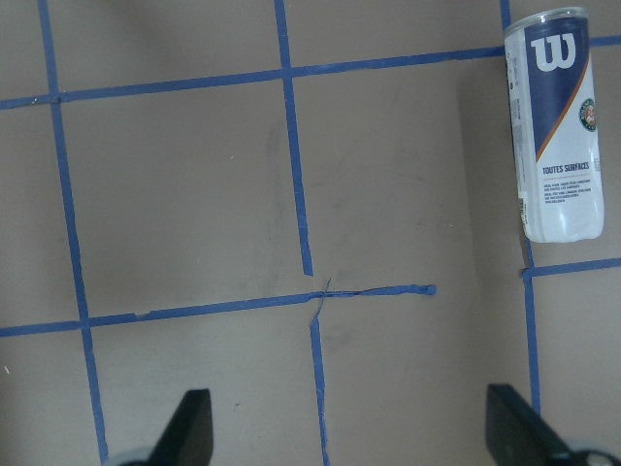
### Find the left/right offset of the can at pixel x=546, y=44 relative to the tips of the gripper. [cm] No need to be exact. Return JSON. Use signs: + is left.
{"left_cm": -20}

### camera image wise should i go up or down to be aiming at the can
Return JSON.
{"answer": "up"}

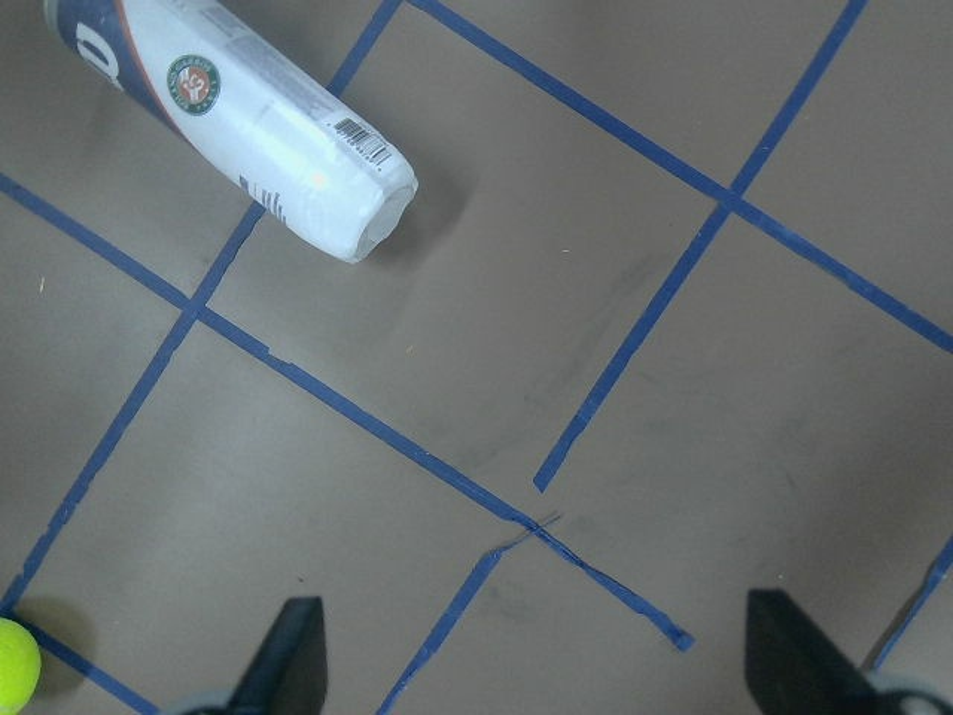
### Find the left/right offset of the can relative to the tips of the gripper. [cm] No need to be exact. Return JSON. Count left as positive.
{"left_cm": 12}

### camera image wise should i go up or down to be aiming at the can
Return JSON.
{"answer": "up"}

